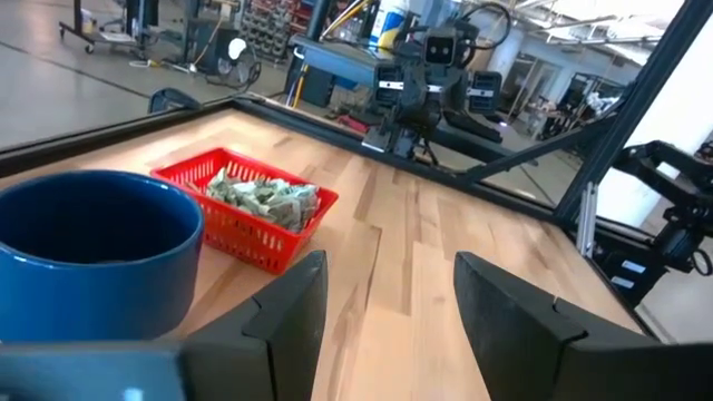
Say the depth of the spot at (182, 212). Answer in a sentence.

Judging by eye, the spot at (182, 212) is 25.7 cm from the camera.

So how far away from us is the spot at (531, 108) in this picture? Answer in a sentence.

The range from the camera to the spot at (531, 108) is 349.5 cm.

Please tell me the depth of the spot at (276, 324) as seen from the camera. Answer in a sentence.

The camera is separated from the spot at (276, 324) by 6.3 cm.

